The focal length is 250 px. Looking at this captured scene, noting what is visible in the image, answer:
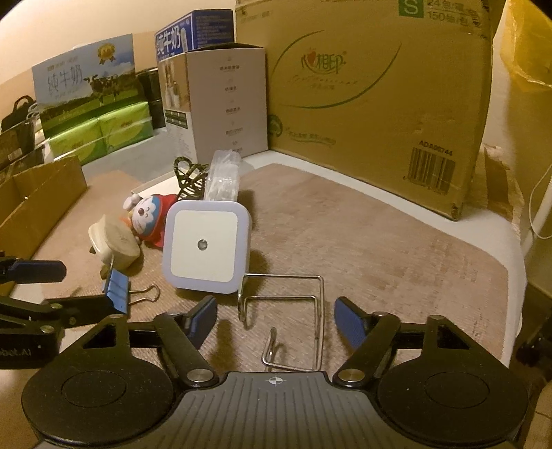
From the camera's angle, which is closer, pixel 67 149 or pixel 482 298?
pixel 482 298

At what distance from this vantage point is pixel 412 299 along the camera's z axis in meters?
0.175

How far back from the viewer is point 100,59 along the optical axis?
0.393 m

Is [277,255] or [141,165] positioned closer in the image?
[277,255]

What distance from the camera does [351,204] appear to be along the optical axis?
281mm

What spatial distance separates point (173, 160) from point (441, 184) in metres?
0.407

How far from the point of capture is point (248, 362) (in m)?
0.146

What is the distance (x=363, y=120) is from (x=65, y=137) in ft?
1.907

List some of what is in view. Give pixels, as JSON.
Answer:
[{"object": "bent metal wire hook", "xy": [315, 298]}]

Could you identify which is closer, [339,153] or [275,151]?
[339,153]

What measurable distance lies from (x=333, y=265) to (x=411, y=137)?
17.4 centimetres

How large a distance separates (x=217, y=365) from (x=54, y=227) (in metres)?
0.317

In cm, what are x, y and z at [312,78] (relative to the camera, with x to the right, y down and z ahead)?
(5.0, -21.5, 29.5)

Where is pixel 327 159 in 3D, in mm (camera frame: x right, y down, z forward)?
(75, -113, 349)

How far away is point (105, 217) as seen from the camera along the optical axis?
7.80 inches

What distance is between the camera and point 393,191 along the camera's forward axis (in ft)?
0.976

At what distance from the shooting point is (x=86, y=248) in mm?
231

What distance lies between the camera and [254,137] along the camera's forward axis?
392 millimetres
